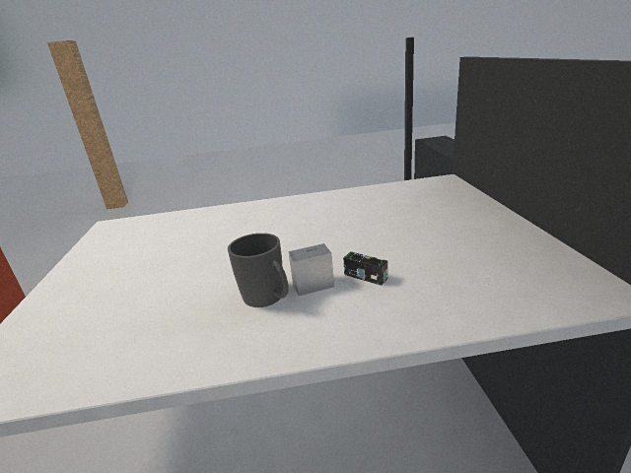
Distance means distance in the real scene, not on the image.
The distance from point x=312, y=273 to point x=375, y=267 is 12.4 cm.
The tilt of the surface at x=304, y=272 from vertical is 0 deg.
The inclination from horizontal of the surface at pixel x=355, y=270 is 90 deg.
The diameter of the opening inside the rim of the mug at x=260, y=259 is 8.9 cm.
